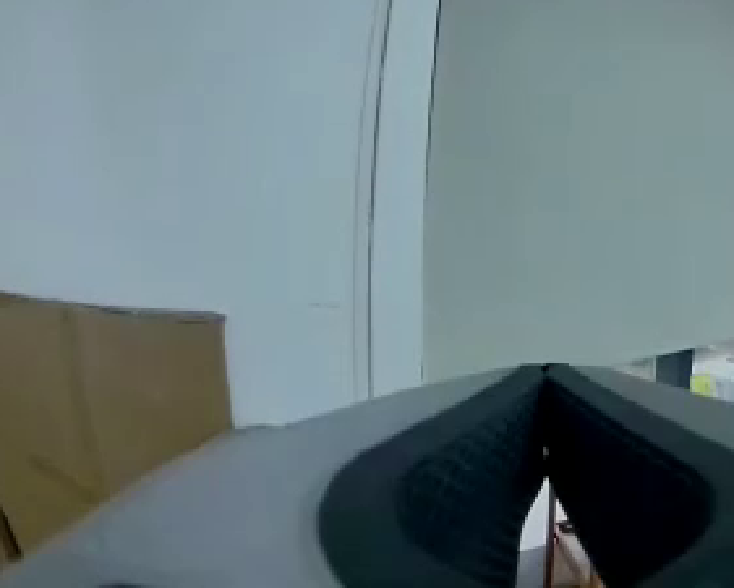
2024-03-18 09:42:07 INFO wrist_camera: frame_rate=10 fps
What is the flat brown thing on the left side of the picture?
A piece of cardboard

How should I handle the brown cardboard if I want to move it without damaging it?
Hold it gently by its edges and avoid bending or creasing it.

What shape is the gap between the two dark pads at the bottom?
A narrow upside-down V

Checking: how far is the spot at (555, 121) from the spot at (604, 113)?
6.7 inches

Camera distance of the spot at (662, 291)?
39.4 inches

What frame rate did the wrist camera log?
The wrist camera logged a frame rate of 10 fps.

